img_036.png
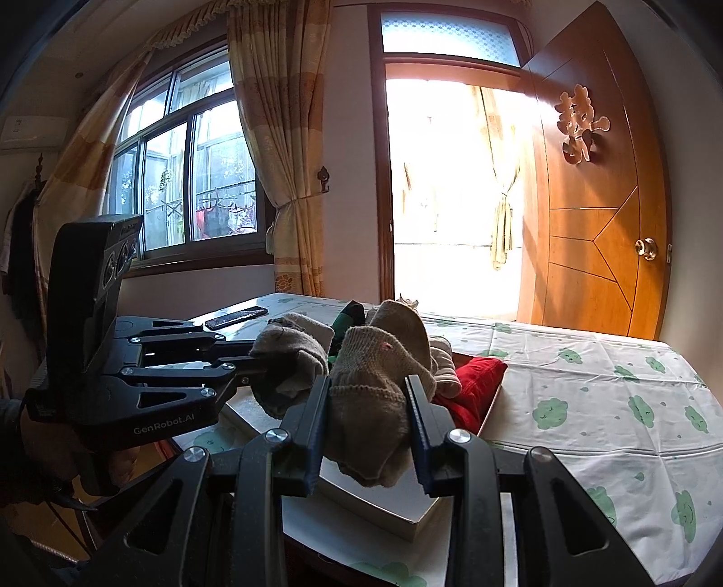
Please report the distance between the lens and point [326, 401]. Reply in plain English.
Roughly 0.10 metres from the viewpoint.
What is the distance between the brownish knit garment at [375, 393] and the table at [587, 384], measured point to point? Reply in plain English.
My estimate is 0.37 metres.
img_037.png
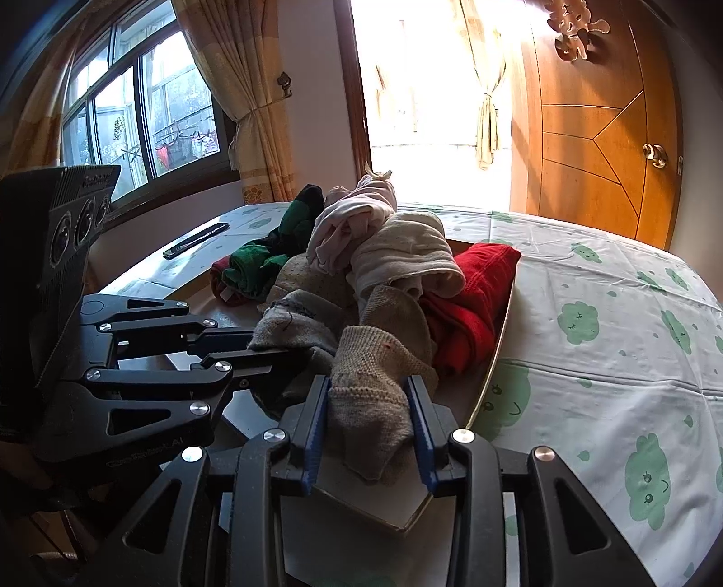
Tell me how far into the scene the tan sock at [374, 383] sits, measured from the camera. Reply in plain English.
I'd estimate 0.11 metres.
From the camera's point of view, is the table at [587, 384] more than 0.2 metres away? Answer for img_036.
Yes
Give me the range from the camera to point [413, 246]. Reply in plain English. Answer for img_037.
Close to 0.16 metres.
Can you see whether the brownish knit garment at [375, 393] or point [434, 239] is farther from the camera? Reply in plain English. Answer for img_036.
That's point [434, 239].
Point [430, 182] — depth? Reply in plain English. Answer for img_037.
2.43 metres or so.
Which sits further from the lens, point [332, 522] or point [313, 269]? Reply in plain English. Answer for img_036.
Point [313, 269] sits farther back.
